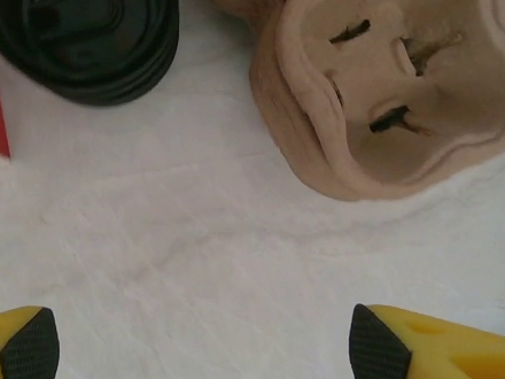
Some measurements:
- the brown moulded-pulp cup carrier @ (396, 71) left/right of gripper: right
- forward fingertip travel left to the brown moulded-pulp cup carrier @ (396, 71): 6.1 inches
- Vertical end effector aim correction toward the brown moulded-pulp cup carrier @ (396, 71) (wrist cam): up
